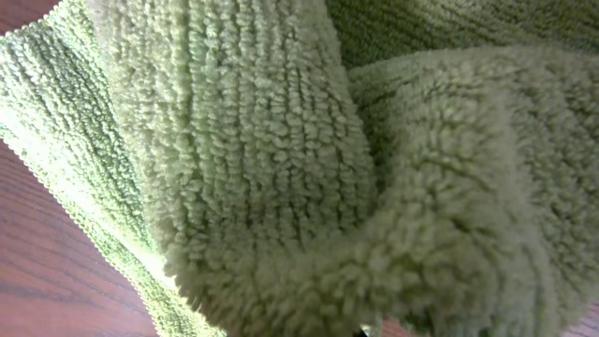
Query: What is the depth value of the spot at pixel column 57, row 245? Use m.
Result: I'd estimate 0.151 m.
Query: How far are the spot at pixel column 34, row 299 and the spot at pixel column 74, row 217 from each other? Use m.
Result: About 0.077 m.
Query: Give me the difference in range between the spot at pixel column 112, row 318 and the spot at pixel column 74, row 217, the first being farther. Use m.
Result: About 0.031 m further away.
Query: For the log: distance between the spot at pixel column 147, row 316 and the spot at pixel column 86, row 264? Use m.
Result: I get 0.042 m.
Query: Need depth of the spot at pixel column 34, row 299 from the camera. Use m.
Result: Approximately 0.168 m.
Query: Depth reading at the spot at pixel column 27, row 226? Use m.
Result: Its depth is about 0.148 m.
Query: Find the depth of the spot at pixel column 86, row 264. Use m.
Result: About 0.153 m.
